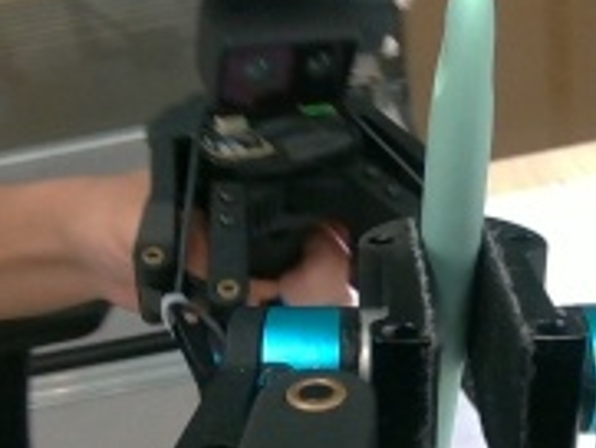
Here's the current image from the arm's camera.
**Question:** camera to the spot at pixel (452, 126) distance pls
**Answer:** Approximately 8.9cm.

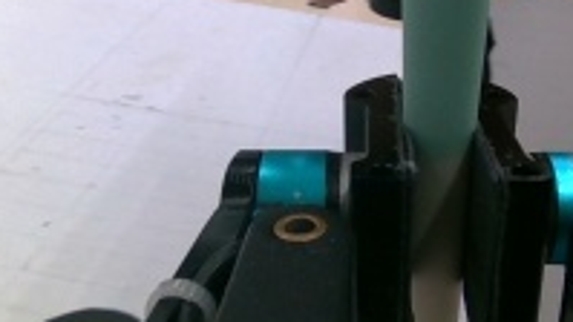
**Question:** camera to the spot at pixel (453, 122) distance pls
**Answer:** Approximately 8.7cm.

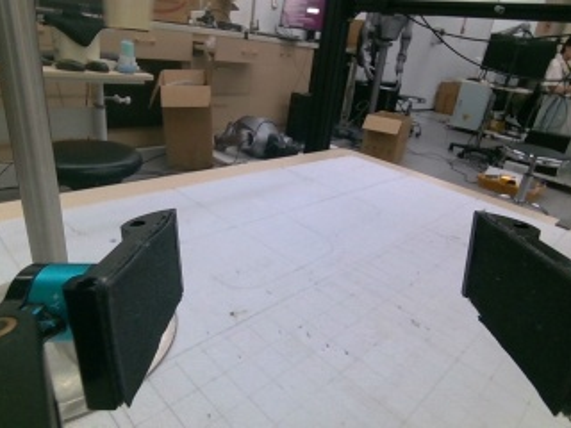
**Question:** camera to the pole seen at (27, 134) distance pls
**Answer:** Approximately 19.9cm.

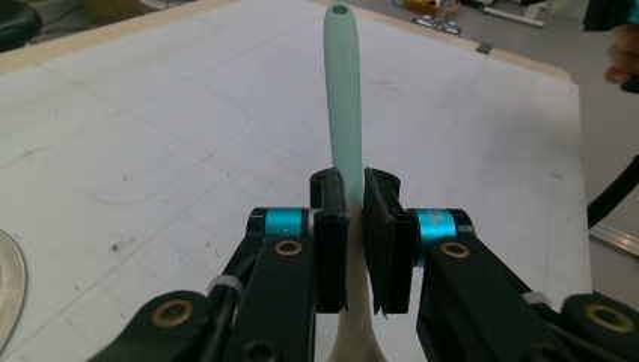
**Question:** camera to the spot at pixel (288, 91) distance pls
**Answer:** Approximately 33.8cm.

